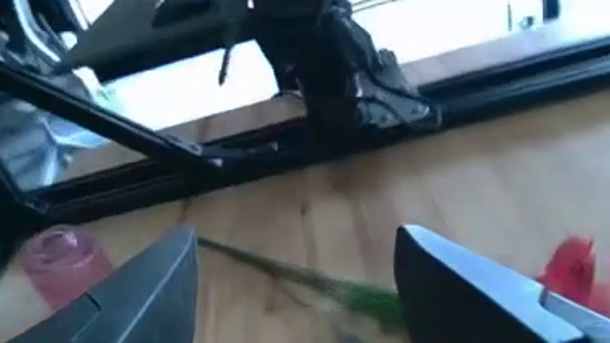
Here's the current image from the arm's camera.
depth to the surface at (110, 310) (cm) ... 6.7
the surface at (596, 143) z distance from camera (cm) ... 45.3
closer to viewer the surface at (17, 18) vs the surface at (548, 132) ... surface at (548, 132)
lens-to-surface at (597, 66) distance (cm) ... 52.0
